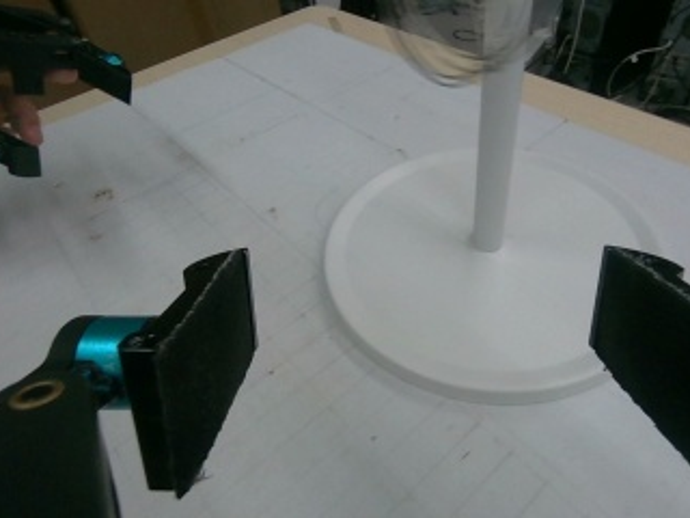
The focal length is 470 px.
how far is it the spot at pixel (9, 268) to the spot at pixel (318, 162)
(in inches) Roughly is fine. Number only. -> 10
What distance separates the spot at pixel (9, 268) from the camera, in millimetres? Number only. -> 356
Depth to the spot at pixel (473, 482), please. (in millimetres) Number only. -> 205
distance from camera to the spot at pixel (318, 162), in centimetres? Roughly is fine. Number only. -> 40
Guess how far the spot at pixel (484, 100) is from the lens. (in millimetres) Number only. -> 222
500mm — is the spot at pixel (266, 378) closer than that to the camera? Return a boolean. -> True
